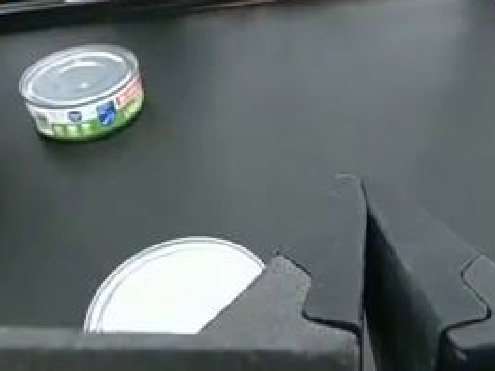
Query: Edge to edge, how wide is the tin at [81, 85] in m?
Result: About 0.080m, judging by the image.
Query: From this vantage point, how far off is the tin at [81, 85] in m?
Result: About 0.436m from the camera.
